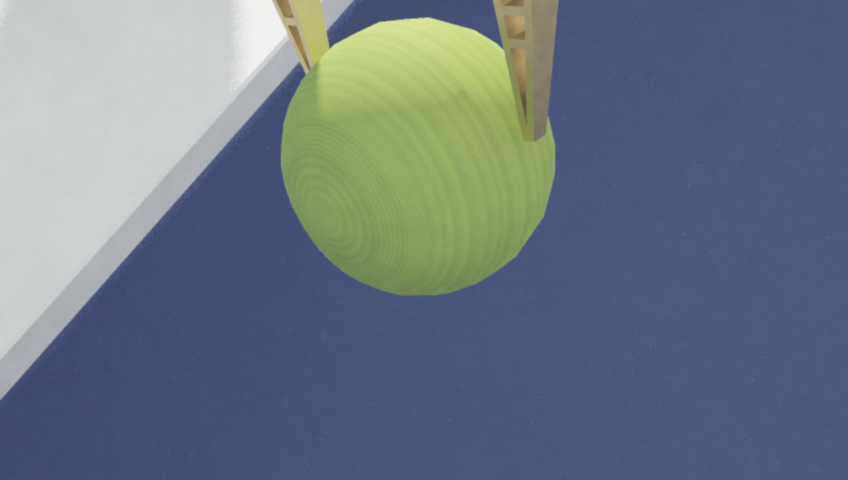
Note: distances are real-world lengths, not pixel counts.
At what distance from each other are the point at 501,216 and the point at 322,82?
0.203 feet

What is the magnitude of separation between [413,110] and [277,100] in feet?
3.69

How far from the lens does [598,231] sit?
124.6cm

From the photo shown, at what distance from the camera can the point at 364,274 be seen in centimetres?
28.8

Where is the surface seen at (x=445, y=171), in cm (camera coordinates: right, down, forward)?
(0.6, -1.8, 26.1)

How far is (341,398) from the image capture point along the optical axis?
3.848 feet

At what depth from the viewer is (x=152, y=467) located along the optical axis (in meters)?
1.15

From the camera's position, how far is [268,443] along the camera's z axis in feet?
3.79

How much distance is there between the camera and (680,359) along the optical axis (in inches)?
46.06

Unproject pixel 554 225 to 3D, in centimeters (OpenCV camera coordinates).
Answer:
(16.5, -1.8, 125.3)

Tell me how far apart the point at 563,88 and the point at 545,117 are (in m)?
1.10

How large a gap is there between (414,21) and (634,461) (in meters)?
0.93

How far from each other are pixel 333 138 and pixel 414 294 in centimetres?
5.5

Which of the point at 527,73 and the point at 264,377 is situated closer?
the point at 527,73

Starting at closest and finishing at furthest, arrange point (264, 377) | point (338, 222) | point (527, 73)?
point (527, 73), point (338, 222), point (264, 377)

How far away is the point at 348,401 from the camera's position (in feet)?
3.84

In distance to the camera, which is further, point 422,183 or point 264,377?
point 264,377

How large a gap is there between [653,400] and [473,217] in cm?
93.9

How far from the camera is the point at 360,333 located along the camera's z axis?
1206mm

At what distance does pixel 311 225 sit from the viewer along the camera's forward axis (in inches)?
11.37

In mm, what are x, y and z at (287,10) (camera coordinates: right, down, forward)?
(-43, -73, 316)

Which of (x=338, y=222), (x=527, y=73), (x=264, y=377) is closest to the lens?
(x=527, y=73)
